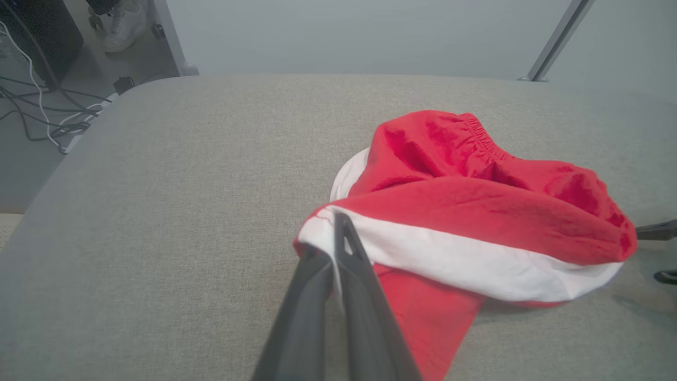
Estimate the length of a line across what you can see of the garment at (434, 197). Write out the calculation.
Real size: about 18.0 cm
Endpoints: (374, 134), (538, 306)
Apparent size = sqrt((538 - 374)^2 + (306 - 134)^2) = 238 px
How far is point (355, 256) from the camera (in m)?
0.080
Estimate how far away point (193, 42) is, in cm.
61.3
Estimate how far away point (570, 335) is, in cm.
19.1
